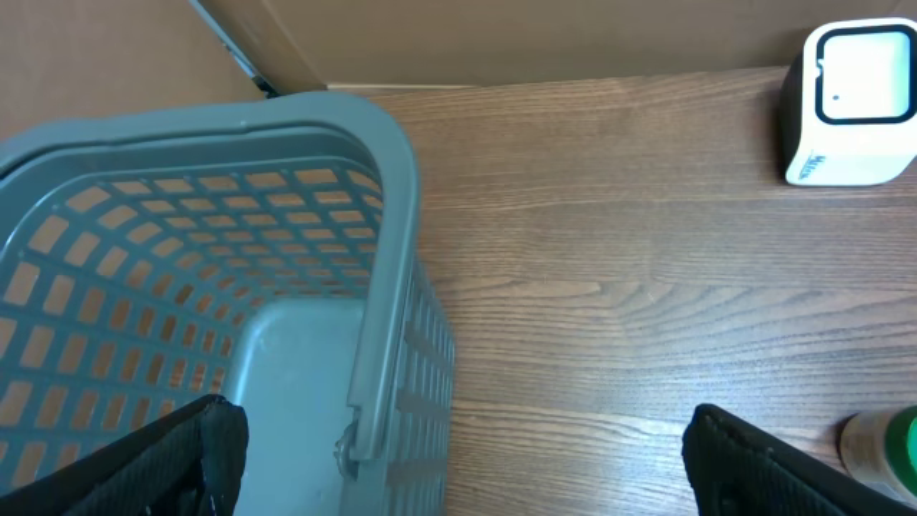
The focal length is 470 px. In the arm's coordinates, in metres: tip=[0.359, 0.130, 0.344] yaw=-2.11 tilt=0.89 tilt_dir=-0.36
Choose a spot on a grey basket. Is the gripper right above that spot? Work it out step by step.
Grey basket: pixel (211, 271)
Spot straight below the gripper: (543, 457)
Gap right in the image ≈ -0.281 m
Gap up in the image ≈ 0.152 m
Image right, in the arm's axes = (cos(yaw), sin(yaw)) = (cos(-2.11), sin(-2.11)) = (-0.513, -0.858)
Image up, in the arm's axes = (-sin(yaw), cos(yaw)) = (0.858, -0.513)
Move = gap right · image right + gap up · image up = -0.281 · (-0.513, -0.858) + 0.152 · (0.858, -0.513) = (0.275, 0.163) m
New position = tip + move = (0.359, 0.130) + (0.275, 0.163) = (0.634, 0.293) m
Length of the move = √(0.275² + 0.163²) = 0.320 m
Lined up (within 0.02 m)? 0.320 ≥ 0.02, so no
